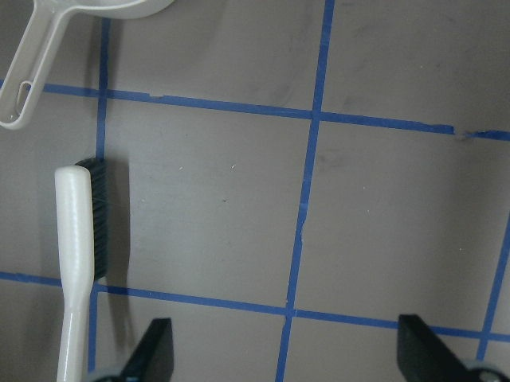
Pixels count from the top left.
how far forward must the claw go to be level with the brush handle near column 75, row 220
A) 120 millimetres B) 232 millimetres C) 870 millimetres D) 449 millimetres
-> B)
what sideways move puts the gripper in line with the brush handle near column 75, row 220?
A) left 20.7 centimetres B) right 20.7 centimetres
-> A)
